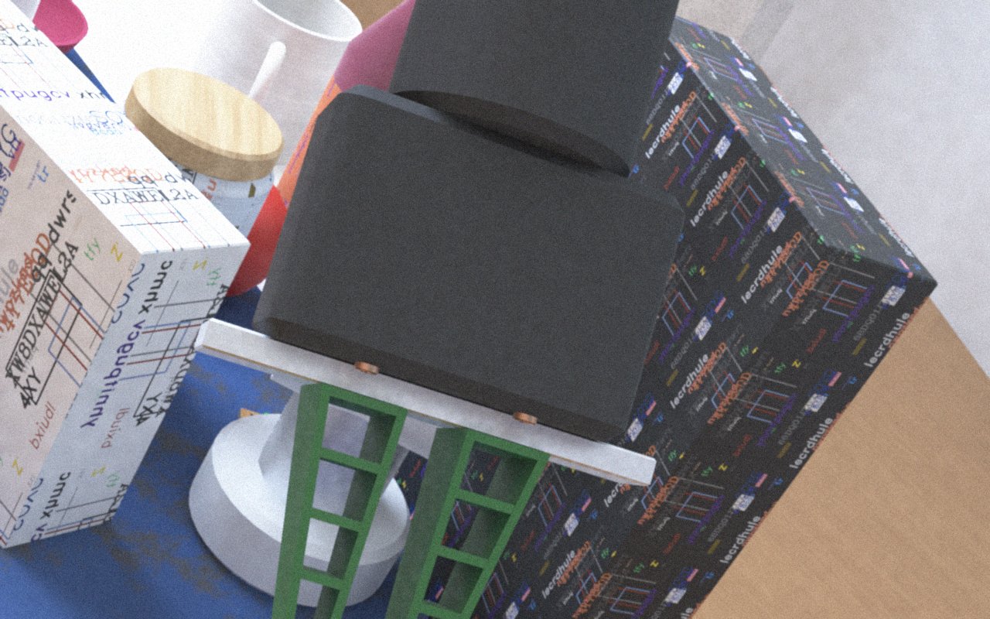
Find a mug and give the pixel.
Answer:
(278,56)

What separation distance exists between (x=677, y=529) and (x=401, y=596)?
0.338 metres

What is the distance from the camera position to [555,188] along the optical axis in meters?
0.336

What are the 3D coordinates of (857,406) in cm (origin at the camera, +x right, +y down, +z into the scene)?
(74.0, 19.8, 339.2)

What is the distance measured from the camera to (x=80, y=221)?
633 mm

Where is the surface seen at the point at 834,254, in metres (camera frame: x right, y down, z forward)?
(0.123, -0.020, 0.601)

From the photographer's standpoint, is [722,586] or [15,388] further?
[722,586]

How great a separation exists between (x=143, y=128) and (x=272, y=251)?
0.177 m

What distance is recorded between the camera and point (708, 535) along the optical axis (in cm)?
67.3

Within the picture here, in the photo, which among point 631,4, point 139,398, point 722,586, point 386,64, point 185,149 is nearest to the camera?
point 631,4

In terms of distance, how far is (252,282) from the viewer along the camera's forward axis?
2.941ft

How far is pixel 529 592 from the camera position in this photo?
711 mm

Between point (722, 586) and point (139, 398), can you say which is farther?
point (722, 586)

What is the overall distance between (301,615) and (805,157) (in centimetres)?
29.7

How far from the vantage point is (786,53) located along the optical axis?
5.118 meters

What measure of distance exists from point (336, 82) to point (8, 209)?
11.80 inches

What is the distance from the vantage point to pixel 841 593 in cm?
272.4

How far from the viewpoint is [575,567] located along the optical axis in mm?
685
